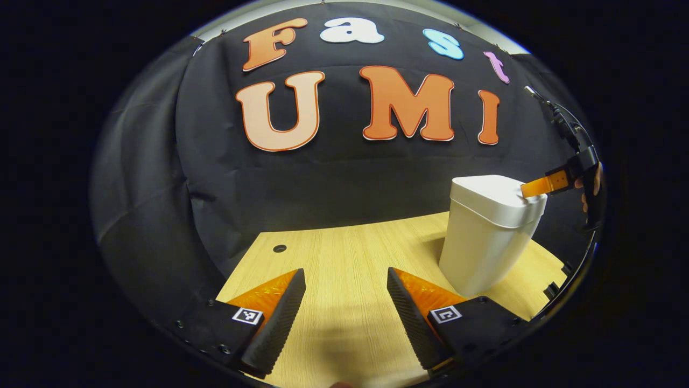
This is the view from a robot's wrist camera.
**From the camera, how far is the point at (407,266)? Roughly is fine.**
From where the picture was taken, the point at (407,266) is about 48 cm away.

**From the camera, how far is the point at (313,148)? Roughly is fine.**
From where the picture was taken, the point at (313,148) is about 53 cm away.

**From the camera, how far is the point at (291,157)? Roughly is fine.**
From where the picture was taken, the point at (291,157) is about 54 cm away.

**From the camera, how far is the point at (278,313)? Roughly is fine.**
From where the picture was taken, the point at (278,313) is about 7 cm away.

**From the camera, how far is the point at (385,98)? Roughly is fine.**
From where the picture was taken, the point at (385,98) is about 46 cm away.

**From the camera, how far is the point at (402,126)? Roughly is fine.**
From where the picture was taken, the point at (402,126) is about 52 cm away.

